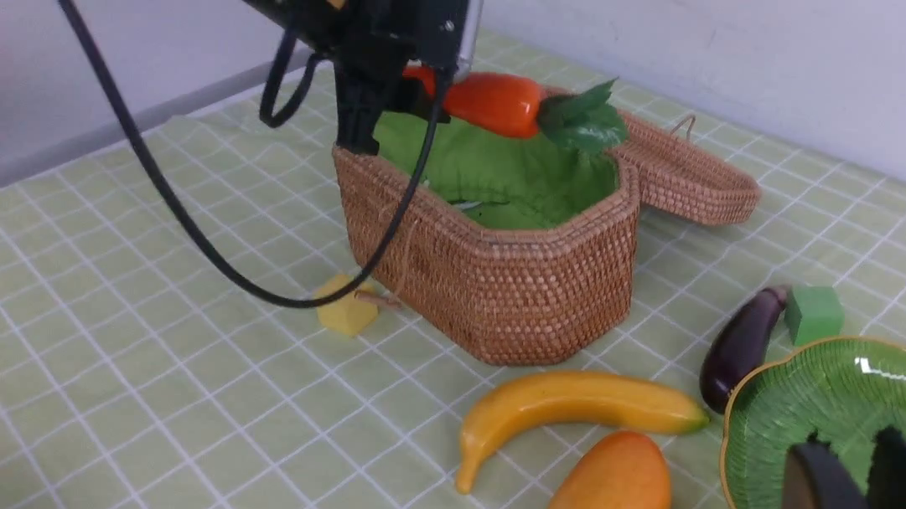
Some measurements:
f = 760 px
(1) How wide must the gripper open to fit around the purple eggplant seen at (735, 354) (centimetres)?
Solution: 3.9cm
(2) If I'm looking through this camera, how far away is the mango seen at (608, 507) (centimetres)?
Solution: 45.8cm
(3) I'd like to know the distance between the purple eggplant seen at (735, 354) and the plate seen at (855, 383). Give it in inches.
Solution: 3.6in
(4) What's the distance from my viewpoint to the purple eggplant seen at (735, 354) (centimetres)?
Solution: 57.4cm
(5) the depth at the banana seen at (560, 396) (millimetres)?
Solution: 549mm
